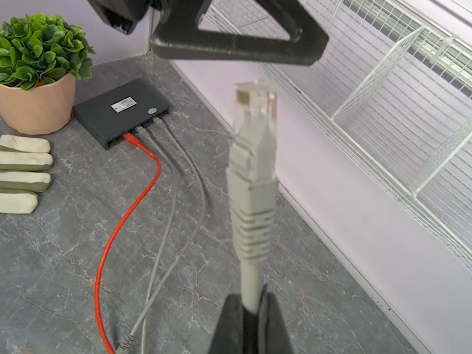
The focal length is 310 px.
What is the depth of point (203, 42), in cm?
13.9
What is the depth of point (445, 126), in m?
0.420
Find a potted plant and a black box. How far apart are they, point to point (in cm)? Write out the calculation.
Potted plant: pixel (30, 60), depth ≈ 45.6 cm
Black box: pixel (110, 115), depth ≈ 60.8 cm
Offset across the image ≈ 8.4 cm
Depth offset = 60.8 - 45.6 = 15.2 cm
Straight-line distance = √(offset across the image² + depth offset²) = √(8.4² + 15.2²) = 17.4 cm
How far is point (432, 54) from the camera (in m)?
0.388
